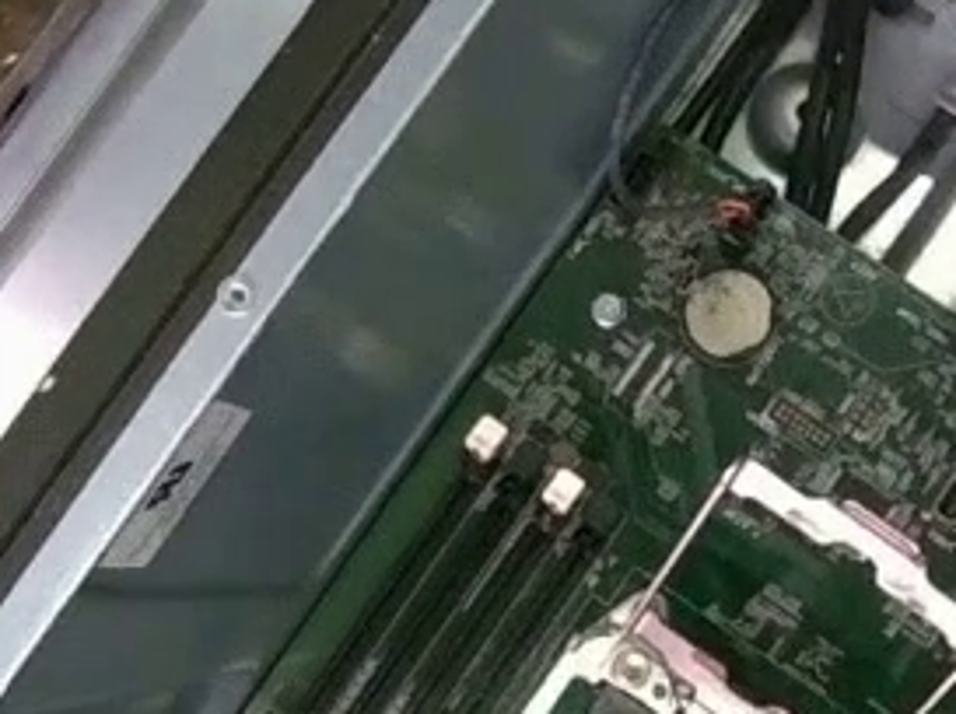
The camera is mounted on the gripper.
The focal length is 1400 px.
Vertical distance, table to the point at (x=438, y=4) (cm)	17
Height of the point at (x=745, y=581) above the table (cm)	2
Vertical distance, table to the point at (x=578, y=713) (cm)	2
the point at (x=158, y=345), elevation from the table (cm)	17
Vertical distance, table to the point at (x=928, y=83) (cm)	0
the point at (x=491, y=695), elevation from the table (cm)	2
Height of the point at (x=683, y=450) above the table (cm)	2
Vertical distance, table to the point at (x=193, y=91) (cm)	0
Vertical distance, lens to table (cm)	33
